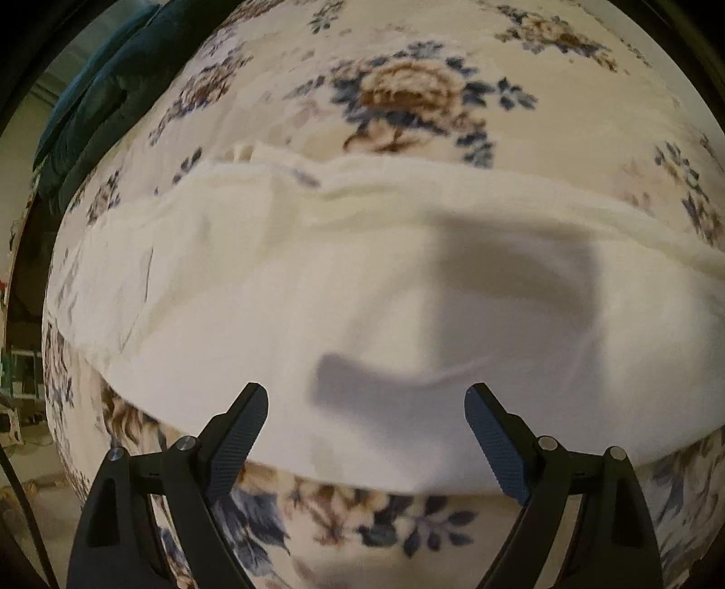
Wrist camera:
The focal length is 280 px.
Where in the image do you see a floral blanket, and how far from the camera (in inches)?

(408, 90), 8 inches

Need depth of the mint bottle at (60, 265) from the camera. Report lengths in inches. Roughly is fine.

Not found.

